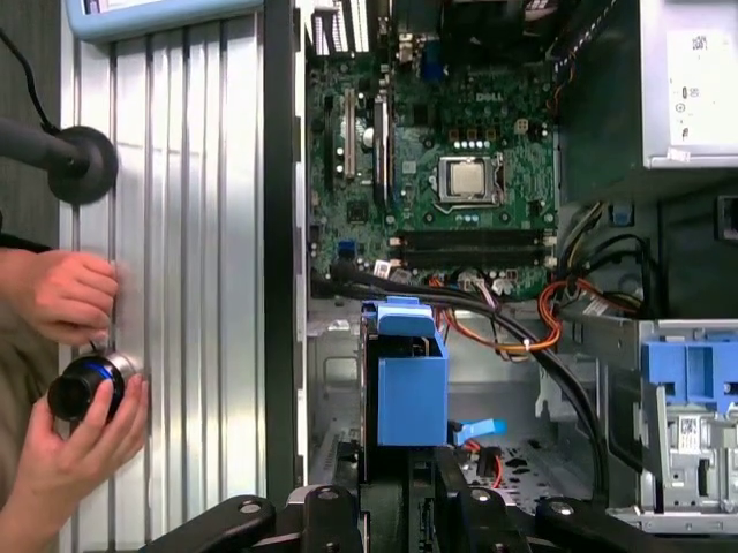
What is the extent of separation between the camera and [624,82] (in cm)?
33.2

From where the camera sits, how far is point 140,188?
0.480 metres

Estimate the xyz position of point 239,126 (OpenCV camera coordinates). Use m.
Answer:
(-0.137, -0.164, 0.478)

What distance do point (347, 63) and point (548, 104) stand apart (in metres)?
0.205

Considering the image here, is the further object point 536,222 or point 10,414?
point 10,414

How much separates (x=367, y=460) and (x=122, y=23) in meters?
0.511

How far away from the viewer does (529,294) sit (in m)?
0.449

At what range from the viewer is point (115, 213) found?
1.578ft

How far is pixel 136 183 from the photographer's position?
0.481 metres

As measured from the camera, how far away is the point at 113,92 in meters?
0.485

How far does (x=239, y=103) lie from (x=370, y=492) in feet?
1.463

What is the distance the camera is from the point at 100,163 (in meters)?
0.473

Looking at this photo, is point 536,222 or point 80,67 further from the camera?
point 80,67

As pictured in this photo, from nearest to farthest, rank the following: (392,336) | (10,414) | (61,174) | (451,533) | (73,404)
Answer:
(451,533), (392,336), (73,404), (61,174), (10,414)

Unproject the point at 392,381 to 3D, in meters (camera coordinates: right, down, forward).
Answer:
(0.007, 0.028, 0.129)

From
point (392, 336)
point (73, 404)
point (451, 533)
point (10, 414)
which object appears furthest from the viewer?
point (10, 414)

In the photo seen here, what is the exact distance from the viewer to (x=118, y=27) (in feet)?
1.498

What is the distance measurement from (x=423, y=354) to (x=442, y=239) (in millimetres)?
323

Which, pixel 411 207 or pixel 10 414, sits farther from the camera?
pixel 10 414

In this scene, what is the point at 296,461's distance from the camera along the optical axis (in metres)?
0.302

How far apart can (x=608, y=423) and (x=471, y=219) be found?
0.703 feet

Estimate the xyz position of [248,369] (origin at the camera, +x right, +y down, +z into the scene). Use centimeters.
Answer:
(-12.6, 9.1, 47.5)

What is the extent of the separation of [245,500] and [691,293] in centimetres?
44.1
